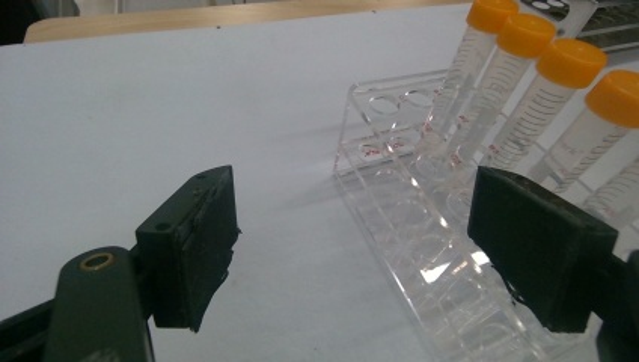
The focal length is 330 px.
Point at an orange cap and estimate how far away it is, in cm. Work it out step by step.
Location: (614, 95)
Opposite edges: (611, 71), (611, 121)
Size in the image = 121 - 71 = 50 px
Actual size: about 1.8 cm
Distance from the camera = focal length * actual size / size in the image = 330 * 1.8 / 50 = 11.9 cm
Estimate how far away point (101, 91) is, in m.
0.271
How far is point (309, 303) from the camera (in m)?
0.175
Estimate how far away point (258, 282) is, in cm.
17.9
